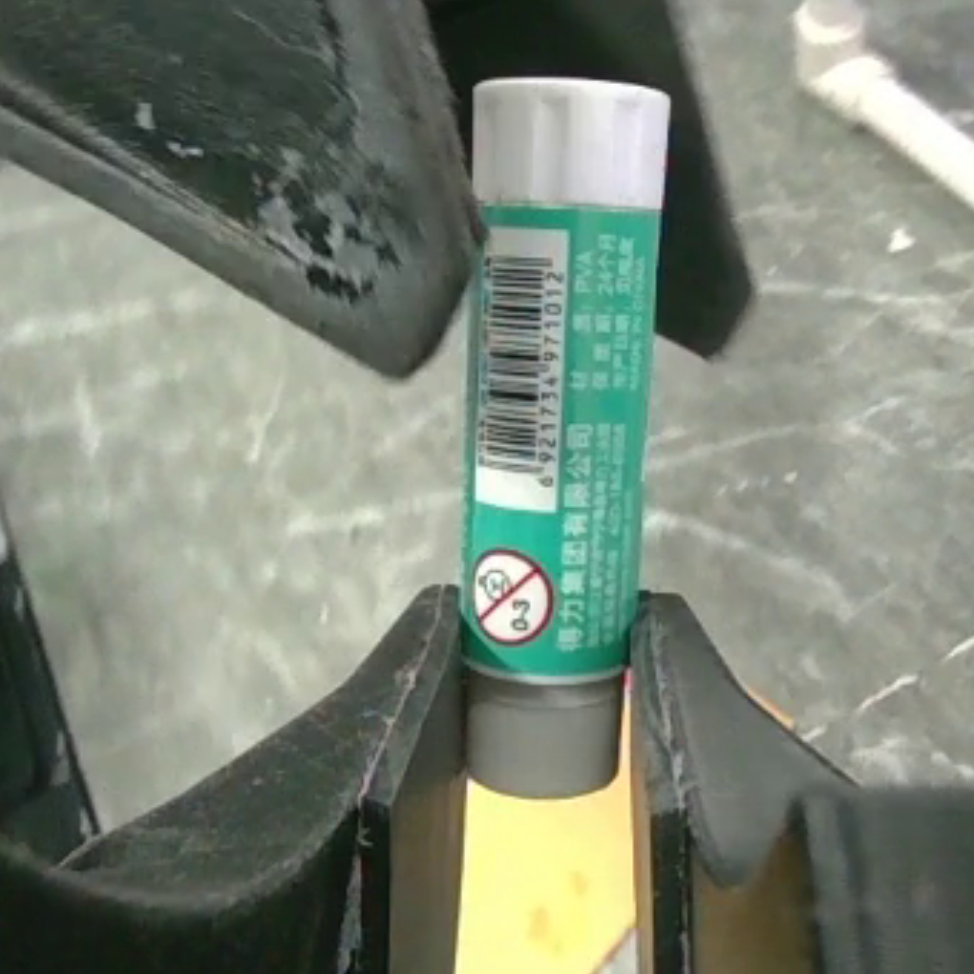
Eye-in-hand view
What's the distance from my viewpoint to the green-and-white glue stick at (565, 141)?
11.7 centimeters
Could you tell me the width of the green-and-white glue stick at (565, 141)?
1.7 centimeters
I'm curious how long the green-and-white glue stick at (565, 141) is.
7.3 centimeters
